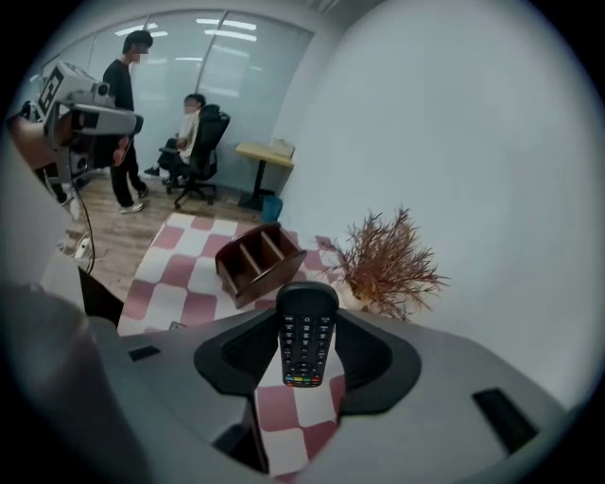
> Quick one: depth of the spot at pixel (215,316)? In cm, please.
23.2
> what's the real distance the spot at pixel (282,148) to the spot at pixel (240,116)
In cm, please.
70.3
> Who's farther from the camera here, the remote or the spot at pixel (413,260)? It may not be in the frame, in which case answer not visible.
spot at pixel (413,260)
